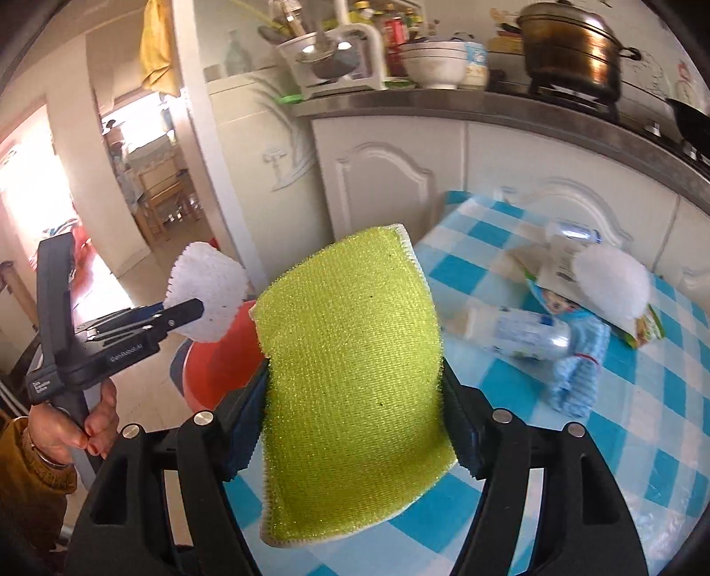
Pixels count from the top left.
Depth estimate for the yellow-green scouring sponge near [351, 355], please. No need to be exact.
Roughly 94 millimeters.

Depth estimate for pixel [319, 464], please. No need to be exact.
Roughly 80 millimeters.

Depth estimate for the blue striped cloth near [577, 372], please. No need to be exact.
Roughly 163 millimeters.

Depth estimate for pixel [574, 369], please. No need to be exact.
Roughly 167 millimeters.

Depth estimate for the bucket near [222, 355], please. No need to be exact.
Roughly 439 millimeters.

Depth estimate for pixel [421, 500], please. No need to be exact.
Roughly 146 millimeters.

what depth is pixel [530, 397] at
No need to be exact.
Roughly 187 millimeters.

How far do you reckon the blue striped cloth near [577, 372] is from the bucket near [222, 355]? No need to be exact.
Roughly 506 millimeters.

